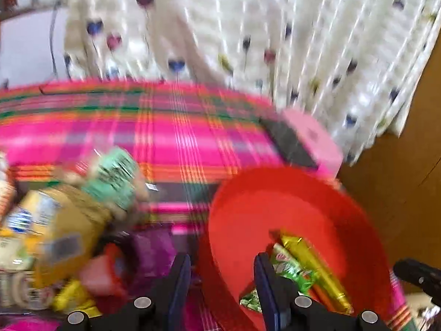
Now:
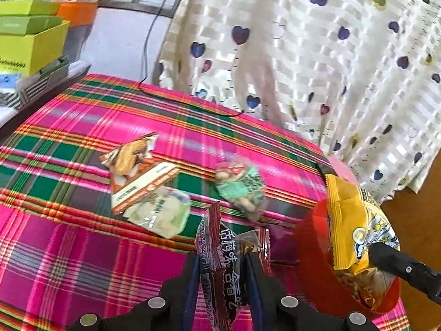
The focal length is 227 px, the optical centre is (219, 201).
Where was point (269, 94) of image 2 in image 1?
[191, 53]
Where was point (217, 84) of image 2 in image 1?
[133, 58]
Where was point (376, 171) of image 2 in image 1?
[348, 116]
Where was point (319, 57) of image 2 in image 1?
out of view
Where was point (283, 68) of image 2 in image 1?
[201, 19]
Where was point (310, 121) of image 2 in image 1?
[253, 72]
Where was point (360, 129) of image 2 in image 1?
[318, 72]
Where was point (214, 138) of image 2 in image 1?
[108, 122]
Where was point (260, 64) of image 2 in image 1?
[172, 22]
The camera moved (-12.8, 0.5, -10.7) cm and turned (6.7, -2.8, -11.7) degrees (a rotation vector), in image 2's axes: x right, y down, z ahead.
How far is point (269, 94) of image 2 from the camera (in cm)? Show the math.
Same point in image 1: (191, 53)
Lens distortion: too large to triangulate
Depth ≈ 63.8 cm
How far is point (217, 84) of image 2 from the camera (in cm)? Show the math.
Same point in image 1: (133, 58)
Lens distortion: too large to triangulate
Depth ≈ 66.8 cm
